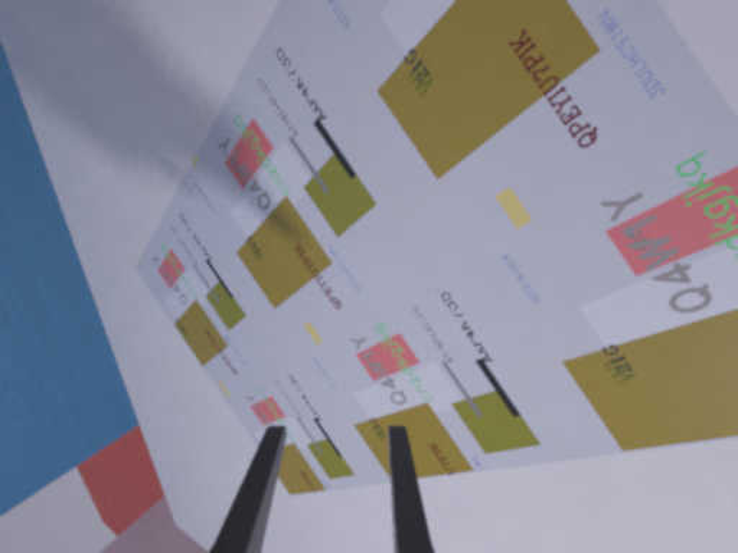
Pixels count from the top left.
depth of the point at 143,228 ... 23.5 cm
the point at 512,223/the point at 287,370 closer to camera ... The point at 512,223
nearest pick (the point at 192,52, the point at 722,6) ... The point at 722,6
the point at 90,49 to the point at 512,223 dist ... 25.3 cm
